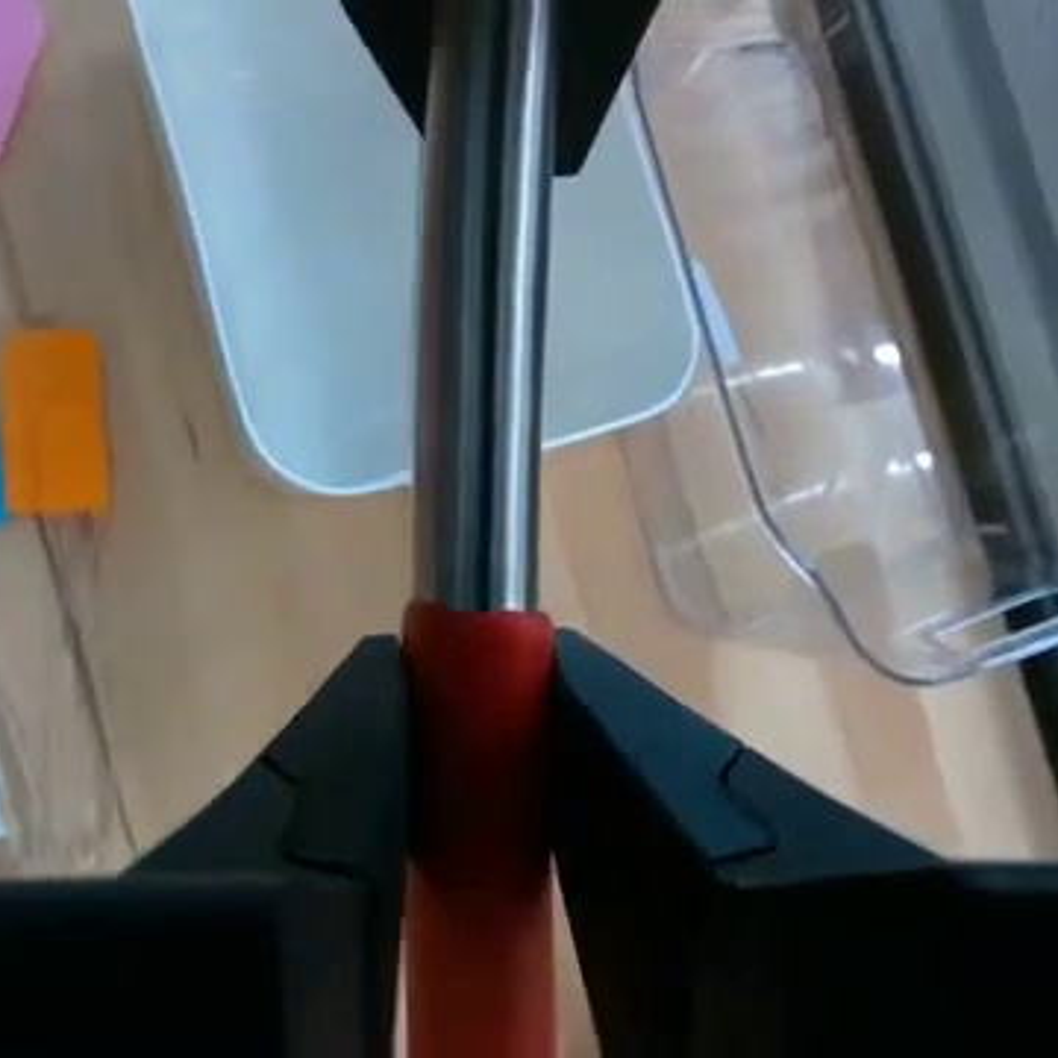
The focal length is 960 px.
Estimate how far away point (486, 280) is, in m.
0.094
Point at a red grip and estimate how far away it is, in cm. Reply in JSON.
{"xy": [480, 985], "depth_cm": 9.4}
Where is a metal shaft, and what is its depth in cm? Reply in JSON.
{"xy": [495, 77], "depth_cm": 9.5}
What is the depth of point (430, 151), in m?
0.098
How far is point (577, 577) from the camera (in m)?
0.355
